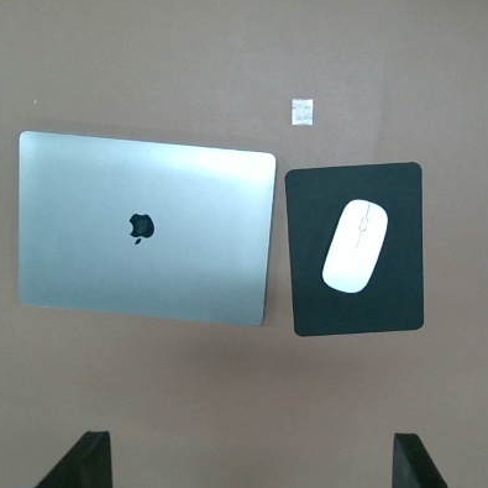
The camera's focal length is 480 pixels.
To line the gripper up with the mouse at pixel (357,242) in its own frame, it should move 4 inches right and 2 inches up.
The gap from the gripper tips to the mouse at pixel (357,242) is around 17 inches.
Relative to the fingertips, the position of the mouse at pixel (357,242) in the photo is higher.
